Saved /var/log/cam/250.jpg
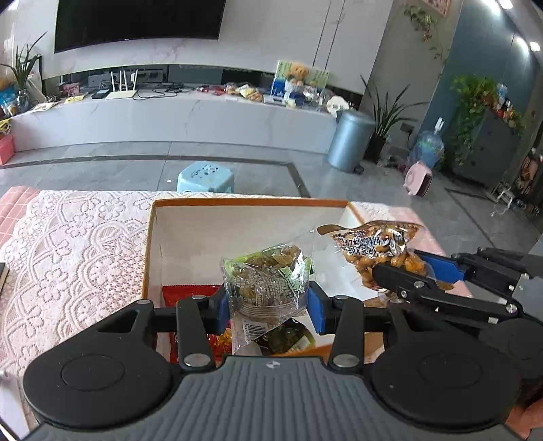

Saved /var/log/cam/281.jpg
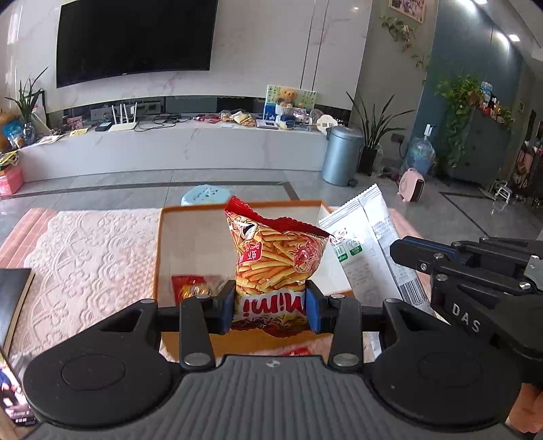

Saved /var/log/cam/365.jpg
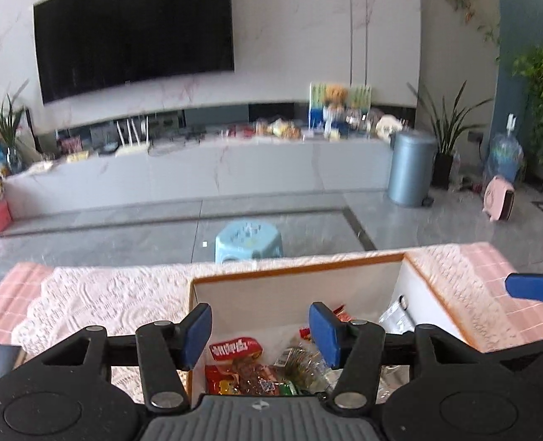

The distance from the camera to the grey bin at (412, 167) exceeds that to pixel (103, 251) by 0.23m.
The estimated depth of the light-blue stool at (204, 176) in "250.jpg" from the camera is 1.04m.
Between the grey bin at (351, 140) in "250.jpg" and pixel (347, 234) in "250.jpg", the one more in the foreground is pixel (347, 234) in "250.jpg".
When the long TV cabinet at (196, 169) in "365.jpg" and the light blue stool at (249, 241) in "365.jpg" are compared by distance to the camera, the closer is the light blue stool.
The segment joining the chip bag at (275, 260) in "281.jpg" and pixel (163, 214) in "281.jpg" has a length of 0.32m.
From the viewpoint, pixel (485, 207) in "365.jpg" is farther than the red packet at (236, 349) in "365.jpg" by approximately 1.25m.
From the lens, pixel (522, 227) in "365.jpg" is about 1.48m away.
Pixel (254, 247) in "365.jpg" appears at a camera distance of 1.09m.
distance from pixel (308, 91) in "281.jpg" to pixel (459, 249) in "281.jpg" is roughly 1.97m
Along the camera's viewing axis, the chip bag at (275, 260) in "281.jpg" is 0.14m out.
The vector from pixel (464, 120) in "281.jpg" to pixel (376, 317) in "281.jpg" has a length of 2.92m.
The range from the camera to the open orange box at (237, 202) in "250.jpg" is 0.34m.
